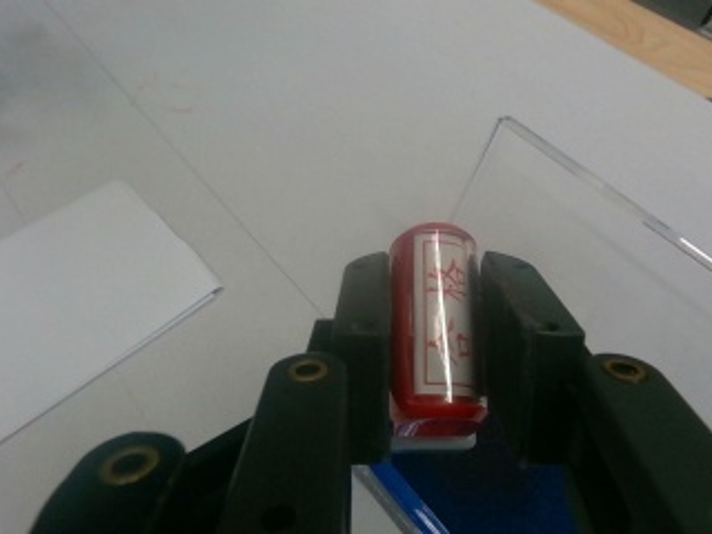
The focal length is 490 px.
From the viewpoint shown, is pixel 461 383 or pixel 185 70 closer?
pixel 461 383

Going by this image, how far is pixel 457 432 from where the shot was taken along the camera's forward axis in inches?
3.46

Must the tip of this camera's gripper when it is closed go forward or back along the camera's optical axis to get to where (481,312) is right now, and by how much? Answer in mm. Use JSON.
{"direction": "back", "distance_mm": 19}

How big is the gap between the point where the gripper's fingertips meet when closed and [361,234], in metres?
0.161

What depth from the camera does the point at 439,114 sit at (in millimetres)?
316

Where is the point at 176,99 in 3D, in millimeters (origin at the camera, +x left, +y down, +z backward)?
(120, -114, -335)

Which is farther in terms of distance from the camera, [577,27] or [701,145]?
[577,27]

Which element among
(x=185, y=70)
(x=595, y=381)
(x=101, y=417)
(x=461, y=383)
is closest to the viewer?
(x=595, y=381)

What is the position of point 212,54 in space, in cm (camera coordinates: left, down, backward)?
(10.3, -15.4, -35.8)

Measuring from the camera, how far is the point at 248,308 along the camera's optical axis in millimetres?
250

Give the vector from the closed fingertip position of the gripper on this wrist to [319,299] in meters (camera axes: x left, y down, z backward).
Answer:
(0.036, 0.010, -0.139)

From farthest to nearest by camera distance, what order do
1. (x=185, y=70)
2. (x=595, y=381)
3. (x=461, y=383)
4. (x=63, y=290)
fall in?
1. (x=185, y=70)
2. (x=63, y=290)
3. (x=461, y=383)
4. (x=595, y=381)

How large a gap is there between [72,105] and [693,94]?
424mm

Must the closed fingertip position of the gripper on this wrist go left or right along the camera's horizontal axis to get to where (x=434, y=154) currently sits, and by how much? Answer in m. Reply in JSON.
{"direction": "right", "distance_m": 0.032}

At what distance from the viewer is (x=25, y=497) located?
210mm

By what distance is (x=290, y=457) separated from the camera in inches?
2.16

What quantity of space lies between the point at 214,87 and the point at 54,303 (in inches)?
6.84

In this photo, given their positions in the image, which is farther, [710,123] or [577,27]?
[577,27]

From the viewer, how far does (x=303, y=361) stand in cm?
7.3

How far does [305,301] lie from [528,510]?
0.452 ft

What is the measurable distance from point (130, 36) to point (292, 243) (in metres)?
0.233

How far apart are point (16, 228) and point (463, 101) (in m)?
0.280

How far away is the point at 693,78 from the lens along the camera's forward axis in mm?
352

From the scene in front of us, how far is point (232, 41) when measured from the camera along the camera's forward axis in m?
0.366

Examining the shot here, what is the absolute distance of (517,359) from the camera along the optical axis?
0.245 feet

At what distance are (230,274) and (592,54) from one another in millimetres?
301

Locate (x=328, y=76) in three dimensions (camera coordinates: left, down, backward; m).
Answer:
(0.019, -0.133, -0.341)
